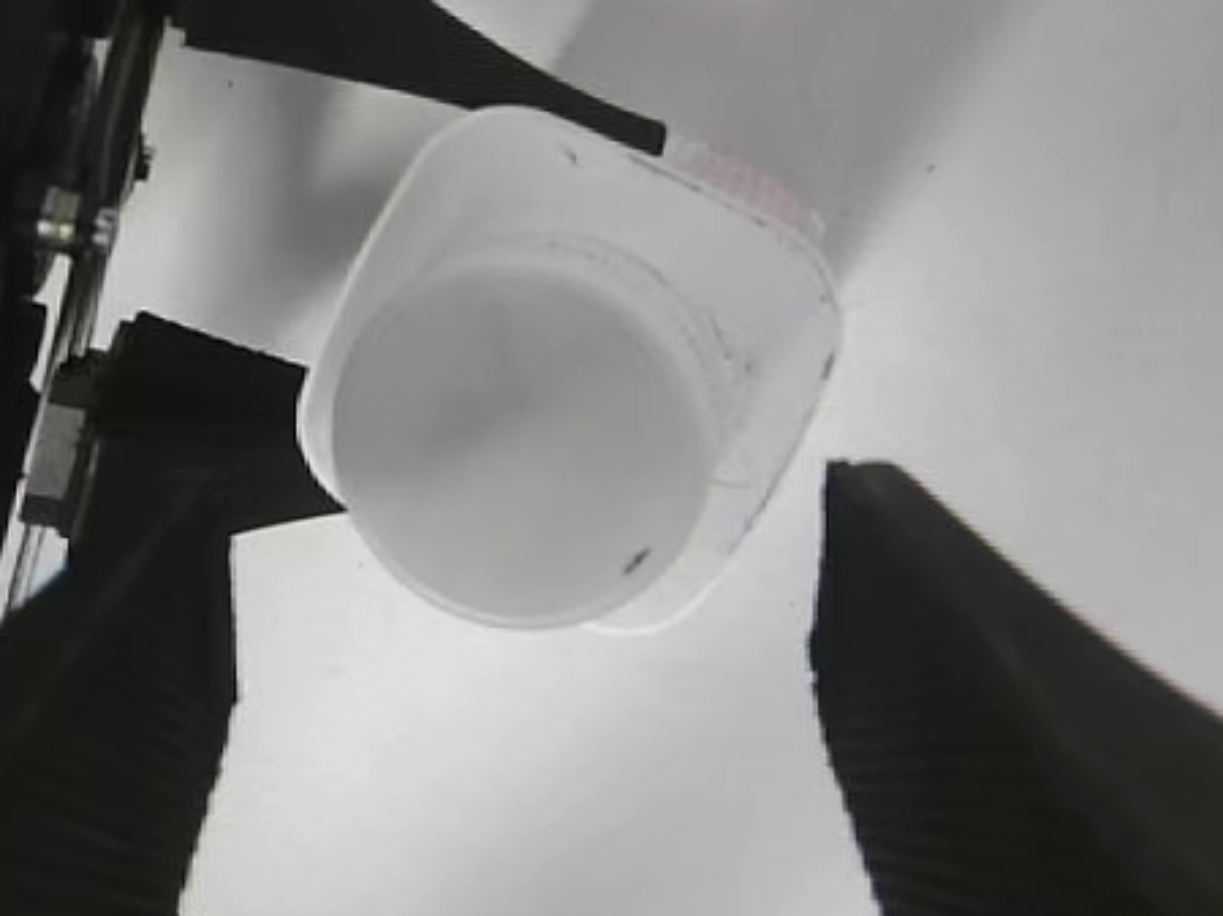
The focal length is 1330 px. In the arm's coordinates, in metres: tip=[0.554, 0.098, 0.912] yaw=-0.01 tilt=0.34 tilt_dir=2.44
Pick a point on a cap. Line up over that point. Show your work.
Cap: at (509, 430)
Where the gripper would land: (555, 520)
Offset right in the image ≈ -0.005 m
Offset up in the image ≈ 0.009 m
Image right, in the arm's axes = (cos(yaw), sin(yaw)) = (cos(-0.01), sin(-0.01)) = (1.000, -0.010)
Image up, in the arm's axes = (-sin(yaw), cos(yaw)) = (0.010, 1.000)
Move = offset right × image right + offset up × image up = -0.005 × (1.000, -0.010) + 0.009 × (0.010, 1.000) = (-0.005, 0.009) m
Goal = tip + move = (0.554, 0.098) + (-0.005, 0.009) = (0.549, 0.107) m
Length of the move = √((-0.005)² + 0.009²) = 0.010 m
Lined up before moving (within 0.02 m)? 0.010 < 0.02, so yes
